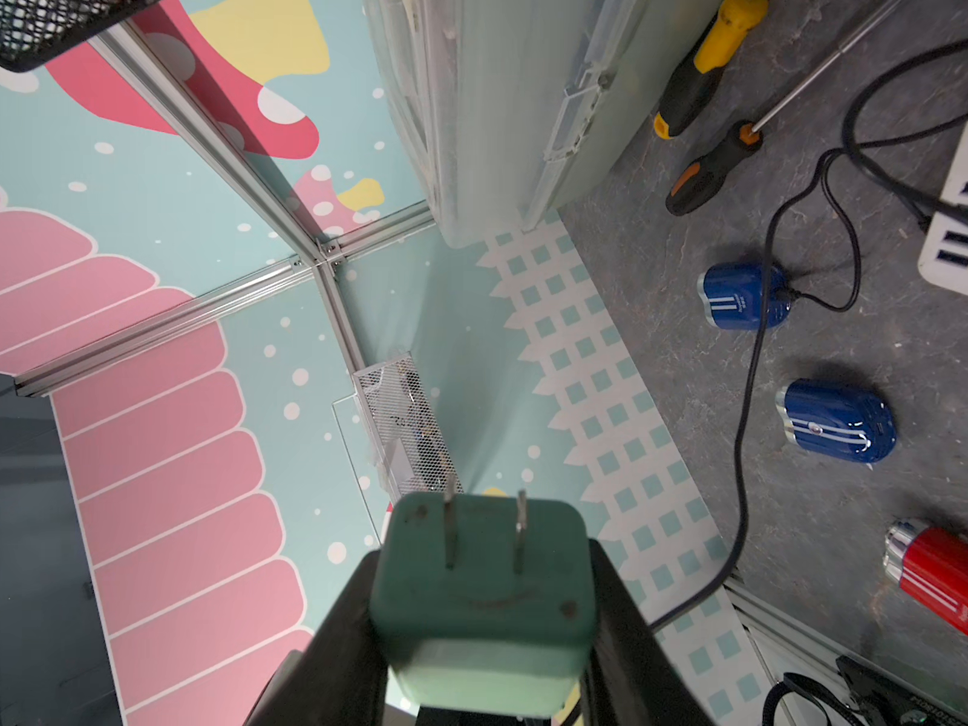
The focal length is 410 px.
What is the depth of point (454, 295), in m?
0.753
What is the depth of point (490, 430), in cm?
70.6
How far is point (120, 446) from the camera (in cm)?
70.5
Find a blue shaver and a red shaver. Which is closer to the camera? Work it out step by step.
Blue shaver: at (839, 421), depth: about 29.2 cm
Red shaver: at (948, 576), depth: about 26.1 cm
Comparison: 26.1 < 29.2
Closer: red shaver
